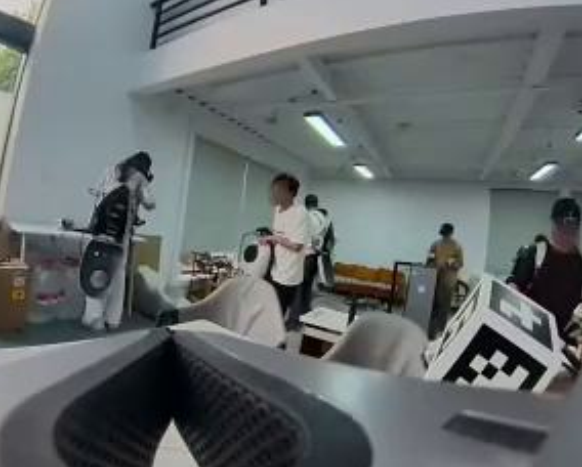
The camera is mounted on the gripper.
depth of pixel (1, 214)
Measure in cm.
Approximately 194.5 centimeters.
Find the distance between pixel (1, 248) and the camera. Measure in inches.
It's about 66.8 inches away.
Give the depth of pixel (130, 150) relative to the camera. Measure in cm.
313.9 centimeters.
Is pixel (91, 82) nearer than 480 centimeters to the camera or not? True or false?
true
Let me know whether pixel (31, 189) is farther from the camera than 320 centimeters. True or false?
false
